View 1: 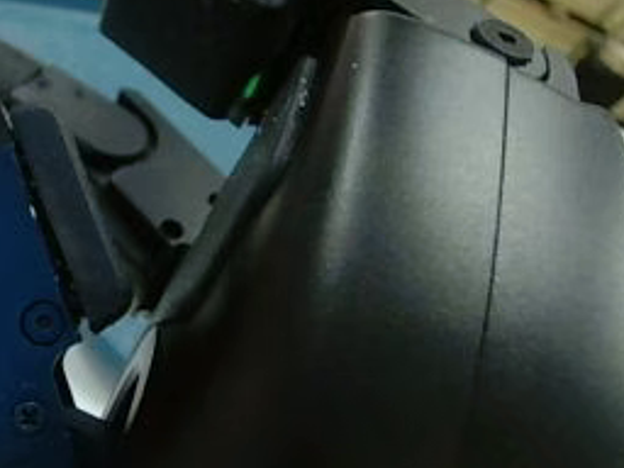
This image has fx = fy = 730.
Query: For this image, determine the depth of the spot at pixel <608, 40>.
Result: 3239 millimeters
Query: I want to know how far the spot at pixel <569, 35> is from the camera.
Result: 3219 millimeters
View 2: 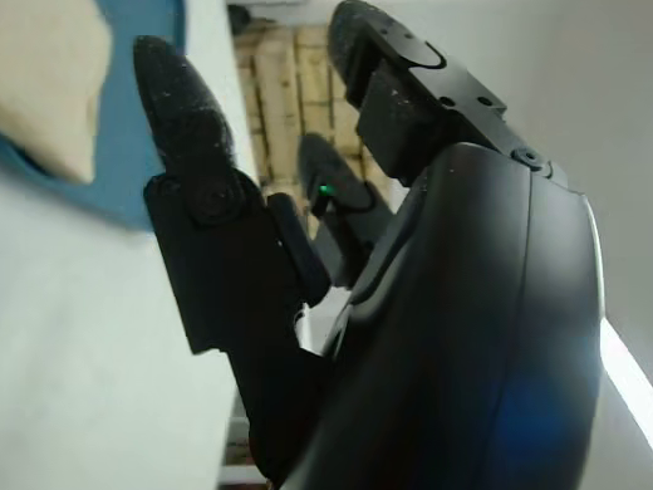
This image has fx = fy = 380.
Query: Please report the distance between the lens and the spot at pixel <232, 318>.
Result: 73 millimeters
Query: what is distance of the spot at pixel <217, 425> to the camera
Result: 412 millimeters
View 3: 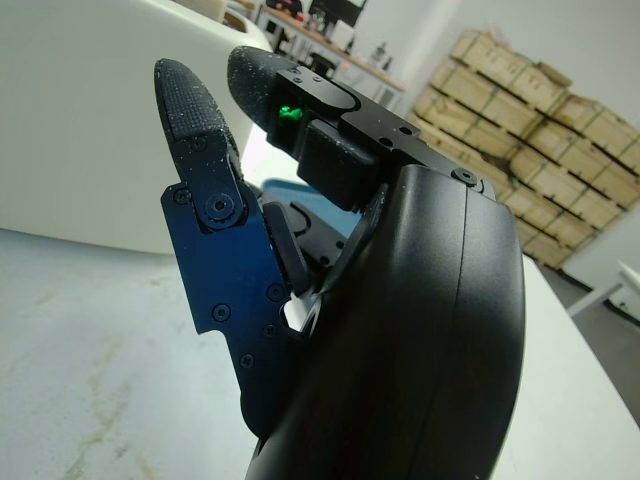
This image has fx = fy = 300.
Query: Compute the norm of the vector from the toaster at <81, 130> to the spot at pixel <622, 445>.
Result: 614 millimeters
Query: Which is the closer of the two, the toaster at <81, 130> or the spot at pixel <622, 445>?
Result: the toaster at <81, 130>
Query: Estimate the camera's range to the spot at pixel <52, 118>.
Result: 150 millimeters
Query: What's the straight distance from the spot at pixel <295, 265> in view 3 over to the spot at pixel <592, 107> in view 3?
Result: 3222 millimeters
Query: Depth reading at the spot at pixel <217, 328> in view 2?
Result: 72 millimeters
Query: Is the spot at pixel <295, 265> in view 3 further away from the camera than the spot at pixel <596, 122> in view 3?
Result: no
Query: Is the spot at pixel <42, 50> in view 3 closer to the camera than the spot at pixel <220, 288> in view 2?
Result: no
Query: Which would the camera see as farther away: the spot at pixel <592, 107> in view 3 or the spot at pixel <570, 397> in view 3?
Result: the spot at pixel <592, 107> in view 3
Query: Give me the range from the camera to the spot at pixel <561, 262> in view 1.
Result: 70 millimeters
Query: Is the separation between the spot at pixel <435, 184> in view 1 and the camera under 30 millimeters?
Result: no
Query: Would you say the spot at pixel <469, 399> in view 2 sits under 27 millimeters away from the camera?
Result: no
